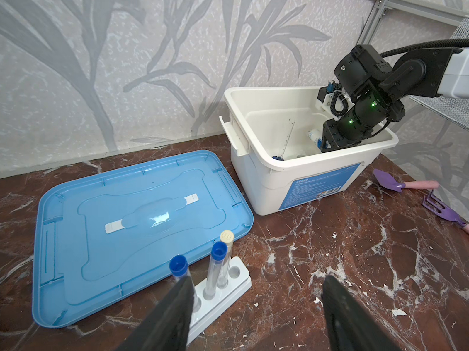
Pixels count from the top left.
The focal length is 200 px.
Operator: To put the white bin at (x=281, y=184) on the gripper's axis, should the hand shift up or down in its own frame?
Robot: down
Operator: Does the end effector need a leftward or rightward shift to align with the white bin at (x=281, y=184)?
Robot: right
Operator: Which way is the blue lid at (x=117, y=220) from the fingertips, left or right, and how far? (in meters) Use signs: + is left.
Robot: +0.256
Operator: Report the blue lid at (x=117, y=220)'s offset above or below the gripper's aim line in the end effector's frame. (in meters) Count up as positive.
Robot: -0.146
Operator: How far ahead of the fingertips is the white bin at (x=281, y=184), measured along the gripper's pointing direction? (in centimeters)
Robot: 24.3
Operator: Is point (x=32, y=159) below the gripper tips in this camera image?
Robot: no
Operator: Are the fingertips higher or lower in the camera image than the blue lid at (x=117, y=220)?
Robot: lower
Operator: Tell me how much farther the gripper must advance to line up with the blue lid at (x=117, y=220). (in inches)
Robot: 9.1
